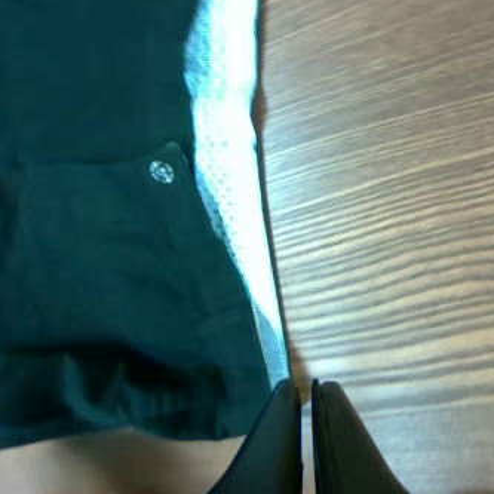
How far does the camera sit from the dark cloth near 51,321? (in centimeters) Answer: 35.9 cm
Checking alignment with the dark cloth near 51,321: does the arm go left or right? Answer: left
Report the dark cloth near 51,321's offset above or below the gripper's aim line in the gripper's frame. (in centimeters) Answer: 14.3 cm down
